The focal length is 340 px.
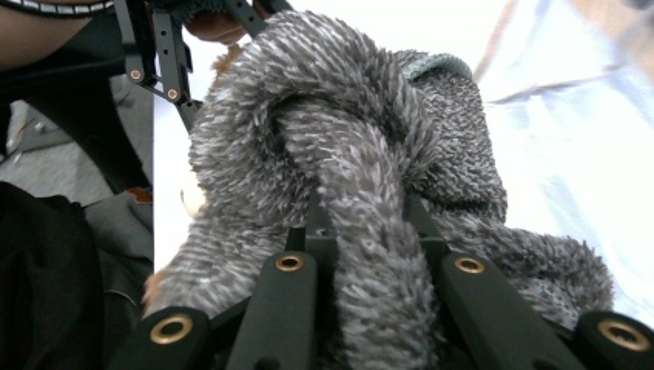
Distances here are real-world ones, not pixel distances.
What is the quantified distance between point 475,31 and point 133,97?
4.155 feet

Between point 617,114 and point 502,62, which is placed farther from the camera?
point 502,62

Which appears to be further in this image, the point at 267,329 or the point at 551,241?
the point at 551,241

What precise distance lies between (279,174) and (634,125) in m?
0.38

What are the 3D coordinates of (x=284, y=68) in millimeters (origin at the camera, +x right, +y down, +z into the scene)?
(-10, -29, 82)

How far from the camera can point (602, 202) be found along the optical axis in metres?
0.28

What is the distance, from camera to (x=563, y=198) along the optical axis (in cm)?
28.5

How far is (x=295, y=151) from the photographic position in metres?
0.09

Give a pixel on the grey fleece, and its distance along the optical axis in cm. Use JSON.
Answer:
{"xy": [363, 201], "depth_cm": 7.8}

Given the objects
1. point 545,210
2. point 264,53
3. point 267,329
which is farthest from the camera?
point 545,210

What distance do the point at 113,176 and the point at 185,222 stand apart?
0.32m

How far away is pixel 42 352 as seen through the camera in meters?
0.26

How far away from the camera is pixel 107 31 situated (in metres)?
0.38

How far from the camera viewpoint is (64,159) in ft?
3.77

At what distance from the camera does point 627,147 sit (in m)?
0.30

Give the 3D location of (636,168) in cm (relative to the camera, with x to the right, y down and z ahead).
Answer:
(27.2, -1.4, 29.3)

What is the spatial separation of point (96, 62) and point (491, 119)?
416 mm

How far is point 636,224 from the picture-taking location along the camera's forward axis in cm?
27.0
